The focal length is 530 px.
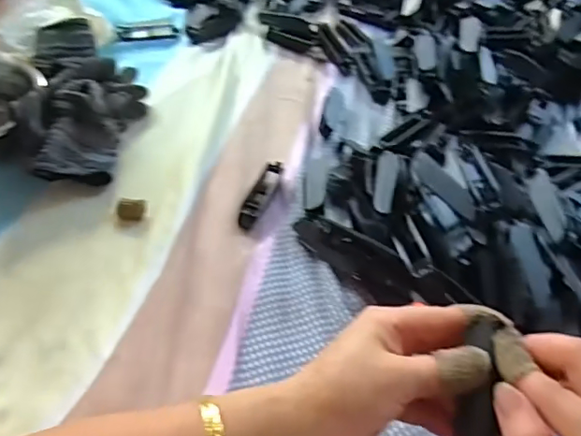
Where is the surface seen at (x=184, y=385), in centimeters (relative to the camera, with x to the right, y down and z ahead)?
(-6.9, 10.9, 34.7)

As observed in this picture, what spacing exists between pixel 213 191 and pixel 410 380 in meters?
0.250

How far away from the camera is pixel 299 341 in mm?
384

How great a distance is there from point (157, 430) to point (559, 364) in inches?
8.06

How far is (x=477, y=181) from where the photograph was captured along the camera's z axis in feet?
1.463

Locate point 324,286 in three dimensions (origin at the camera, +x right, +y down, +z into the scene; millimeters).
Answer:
(25, 53, 412)

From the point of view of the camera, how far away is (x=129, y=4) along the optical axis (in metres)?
0.675

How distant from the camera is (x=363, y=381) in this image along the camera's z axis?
0.269 m

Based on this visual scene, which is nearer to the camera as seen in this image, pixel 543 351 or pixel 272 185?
pixel 543 351

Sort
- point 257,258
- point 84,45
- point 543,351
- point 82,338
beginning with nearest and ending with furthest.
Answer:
point 543,351 < point 82,338 < point 257,258 < point 84,45

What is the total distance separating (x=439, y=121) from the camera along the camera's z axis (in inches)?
19.87

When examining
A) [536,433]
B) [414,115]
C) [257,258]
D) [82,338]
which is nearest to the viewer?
[536,433]

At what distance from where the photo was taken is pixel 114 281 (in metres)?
0.395

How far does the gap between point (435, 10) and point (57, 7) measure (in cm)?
47.8

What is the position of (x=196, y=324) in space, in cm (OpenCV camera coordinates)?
(-6.7, 7.5, 37.7)

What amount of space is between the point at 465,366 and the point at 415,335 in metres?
0.030

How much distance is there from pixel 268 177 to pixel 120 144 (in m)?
0.151

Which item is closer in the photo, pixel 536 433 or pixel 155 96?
pixel 536 433

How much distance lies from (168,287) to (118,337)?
5.0 cm

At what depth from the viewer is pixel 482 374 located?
0.283 meters

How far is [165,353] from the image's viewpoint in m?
0.361

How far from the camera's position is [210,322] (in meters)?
0.380

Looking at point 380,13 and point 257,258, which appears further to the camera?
point 380,13
